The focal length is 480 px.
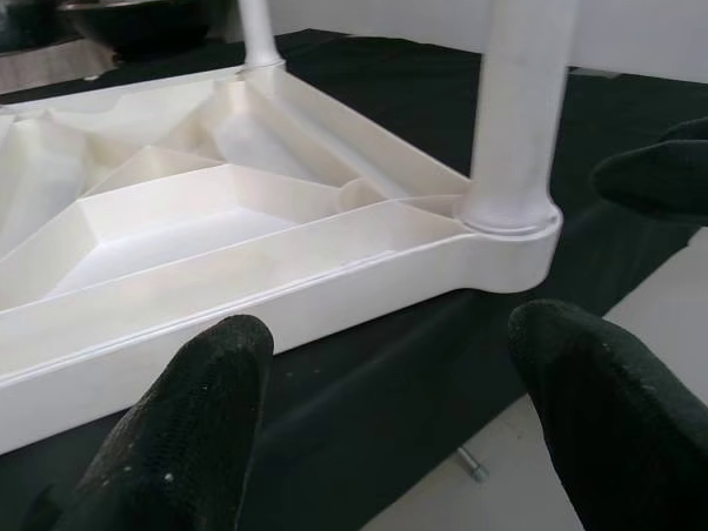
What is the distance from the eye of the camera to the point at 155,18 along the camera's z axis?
92.6 centimetres

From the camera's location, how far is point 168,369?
7.5cm

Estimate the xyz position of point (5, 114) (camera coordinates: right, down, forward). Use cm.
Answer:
(-35.0, -15.2, 48.5)

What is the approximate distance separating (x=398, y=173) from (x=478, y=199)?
9.3 centimetres

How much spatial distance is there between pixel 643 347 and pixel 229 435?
6.5 cm

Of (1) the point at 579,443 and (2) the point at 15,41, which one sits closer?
(1) the point at 579,443

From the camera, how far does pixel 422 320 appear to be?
0.771ft

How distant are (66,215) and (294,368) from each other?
7.07 inches

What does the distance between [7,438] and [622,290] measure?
35.9 cm

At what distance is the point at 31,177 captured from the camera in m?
0.412

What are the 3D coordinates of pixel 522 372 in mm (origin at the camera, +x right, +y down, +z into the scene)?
(35, 22, 98)

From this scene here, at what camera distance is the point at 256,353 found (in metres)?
0.092

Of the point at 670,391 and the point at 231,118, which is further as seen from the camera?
the point at 231,118

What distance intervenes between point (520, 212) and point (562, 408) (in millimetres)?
160

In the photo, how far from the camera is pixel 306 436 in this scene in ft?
0.659

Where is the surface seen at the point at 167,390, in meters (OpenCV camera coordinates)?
(-0.027, 0.018, 0.069)

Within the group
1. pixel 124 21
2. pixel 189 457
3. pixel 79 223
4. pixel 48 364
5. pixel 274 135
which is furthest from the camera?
pixel 124 21

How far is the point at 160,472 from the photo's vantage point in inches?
2.27

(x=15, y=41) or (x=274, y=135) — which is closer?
(x=274, y=135)

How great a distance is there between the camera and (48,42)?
1094 millimetres

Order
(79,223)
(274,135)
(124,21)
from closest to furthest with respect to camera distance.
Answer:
(79,223), (274,135), (124,21)

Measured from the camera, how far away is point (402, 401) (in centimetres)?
23.0

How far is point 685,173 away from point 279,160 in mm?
316
